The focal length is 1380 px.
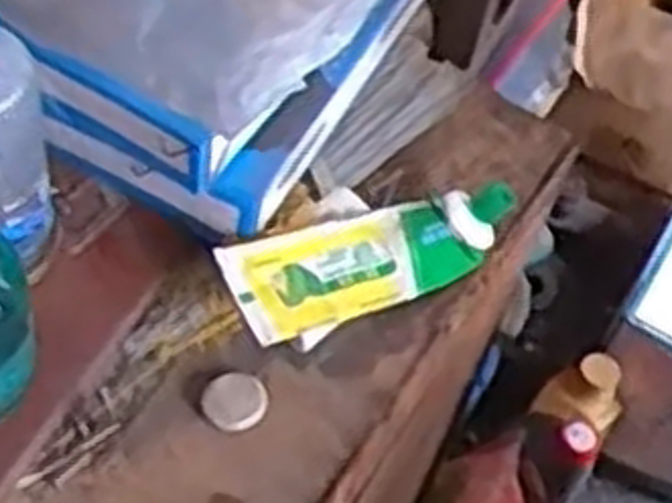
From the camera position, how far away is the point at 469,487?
1.413 meters

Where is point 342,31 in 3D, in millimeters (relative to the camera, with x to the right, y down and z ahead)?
(3, -107, 673)

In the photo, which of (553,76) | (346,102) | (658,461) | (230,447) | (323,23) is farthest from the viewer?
(658,461)

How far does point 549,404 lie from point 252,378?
78.4 centimetres

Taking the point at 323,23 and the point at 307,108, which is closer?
the point at 323,23

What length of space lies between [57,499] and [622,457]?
0.973m

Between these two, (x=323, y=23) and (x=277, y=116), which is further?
(x=277, y=116)

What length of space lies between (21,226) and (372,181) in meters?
0.225

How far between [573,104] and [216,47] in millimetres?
848

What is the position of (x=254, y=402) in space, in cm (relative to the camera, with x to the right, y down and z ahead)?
(-4.4, 8.1, 74.3)

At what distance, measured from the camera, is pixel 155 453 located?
732 mm

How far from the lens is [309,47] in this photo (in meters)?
0.651

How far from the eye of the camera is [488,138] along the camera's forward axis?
86.0 cm

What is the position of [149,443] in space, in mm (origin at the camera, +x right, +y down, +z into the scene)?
(-100, 103, 735)

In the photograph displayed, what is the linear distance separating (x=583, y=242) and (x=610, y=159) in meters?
0.141

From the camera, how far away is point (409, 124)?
0.857 metres

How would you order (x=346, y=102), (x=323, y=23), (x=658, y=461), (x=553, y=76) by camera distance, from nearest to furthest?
(x=323, y=23) → (x=346, y=102) → (x=553, y=76) → (x=658, y=461)

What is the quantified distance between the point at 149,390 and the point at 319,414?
0.095 metres

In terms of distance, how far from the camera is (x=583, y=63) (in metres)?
1.397

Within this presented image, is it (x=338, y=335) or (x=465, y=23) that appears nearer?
(x=338, y=335)

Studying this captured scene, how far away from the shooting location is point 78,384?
723mm

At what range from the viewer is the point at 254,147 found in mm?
748

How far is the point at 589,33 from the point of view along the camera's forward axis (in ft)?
4.576
